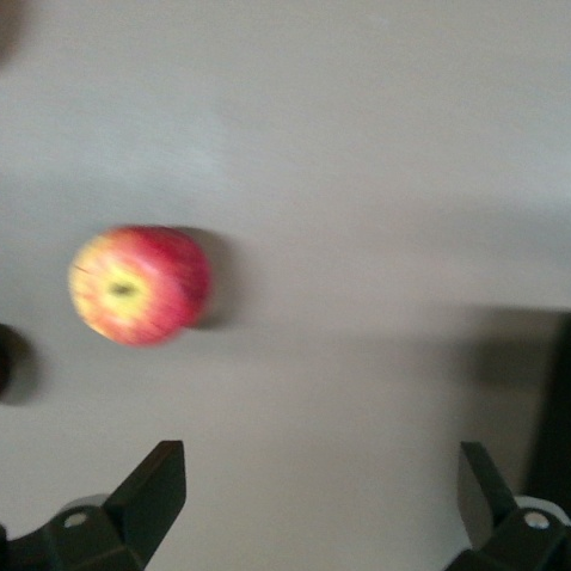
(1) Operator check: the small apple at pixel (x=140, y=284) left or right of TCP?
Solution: left
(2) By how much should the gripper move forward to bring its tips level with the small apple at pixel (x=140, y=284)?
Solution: 3 in
